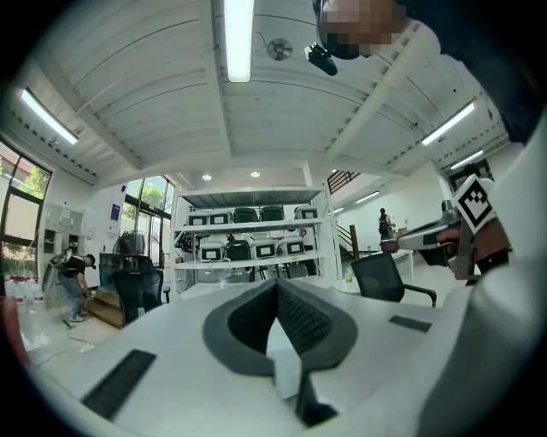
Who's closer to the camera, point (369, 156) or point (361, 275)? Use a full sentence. Looking at point (369, 156) and point (361, 275), what sits nearer the lens is point (361, 275).
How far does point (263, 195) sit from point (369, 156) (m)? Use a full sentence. From point (369, 156) to point (263, 195) it is 2.77 m.
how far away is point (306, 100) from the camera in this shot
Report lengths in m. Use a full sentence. Point (306, 100) lies at roughly 1.30 m from the camera.
